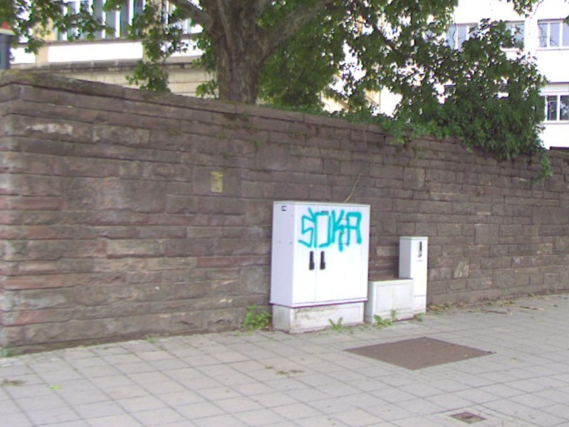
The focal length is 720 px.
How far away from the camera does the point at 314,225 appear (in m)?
7.69

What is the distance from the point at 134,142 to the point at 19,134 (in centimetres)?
106

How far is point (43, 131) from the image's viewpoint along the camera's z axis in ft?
20.6

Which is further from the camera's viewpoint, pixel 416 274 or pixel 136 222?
pixel 416 274

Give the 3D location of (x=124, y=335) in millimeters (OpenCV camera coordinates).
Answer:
(-1496, 1098, 6781)

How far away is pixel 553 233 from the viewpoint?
11.7 meters

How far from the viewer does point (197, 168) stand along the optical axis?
288 inches

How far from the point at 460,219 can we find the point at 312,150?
2.89 m

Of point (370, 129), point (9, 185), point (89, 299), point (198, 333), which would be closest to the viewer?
point (9, 185)

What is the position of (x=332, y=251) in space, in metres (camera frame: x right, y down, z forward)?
(0.53, 0.41, 7.89)

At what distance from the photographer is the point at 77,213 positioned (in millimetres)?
6507

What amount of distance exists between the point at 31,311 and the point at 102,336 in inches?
27.9

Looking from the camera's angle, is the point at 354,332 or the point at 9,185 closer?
the point at 9,185

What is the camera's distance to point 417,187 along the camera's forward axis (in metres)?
9.48

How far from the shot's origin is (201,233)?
734 cm

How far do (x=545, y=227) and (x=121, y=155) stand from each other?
7476 mm

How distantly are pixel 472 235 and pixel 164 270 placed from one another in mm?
5011

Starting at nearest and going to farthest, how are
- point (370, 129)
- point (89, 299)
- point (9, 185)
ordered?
1. point (9, 185)
2. point (89, 299)
3. point (370, 129)

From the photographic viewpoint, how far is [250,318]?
25.4 feet

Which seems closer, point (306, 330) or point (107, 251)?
point (107, 251)

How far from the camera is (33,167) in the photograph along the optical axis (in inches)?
246

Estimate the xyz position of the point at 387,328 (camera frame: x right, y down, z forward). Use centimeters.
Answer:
(115, 122, 795)

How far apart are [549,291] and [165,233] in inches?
279
